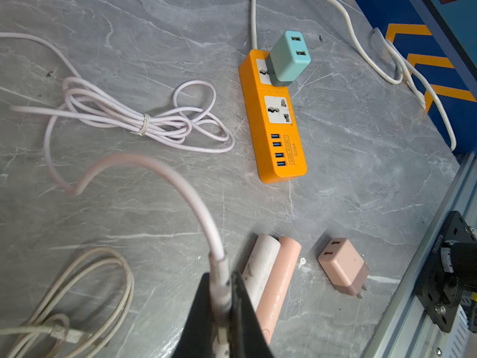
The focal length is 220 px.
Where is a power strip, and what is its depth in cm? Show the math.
Pixel: (278, 146)
Opposite edges: (259, 50), (284, 180)
Size in pixels = √((284 - 259)² + (180 - 50)²) = 132 px
Actual size ≈ 15.9 cm
Distance = focal length · actual size / size in pixels = 220 · 15.9 / 132 = 26.5 cm
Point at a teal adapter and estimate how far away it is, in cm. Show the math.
Pixel: (288, 59)
Opposite edges: (272, 47), (302, 71)
Size in pixels = √((302 - 272)² + (71 - 47)²) = 38 px
Actual size ≈ 4.5 cm
Distance = focal length · actual size / size in pixels = 220 · 4.5 / 38 = 26.1 cm
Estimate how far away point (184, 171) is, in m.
0.23
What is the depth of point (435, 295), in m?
0.32
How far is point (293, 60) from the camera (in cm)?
23.6
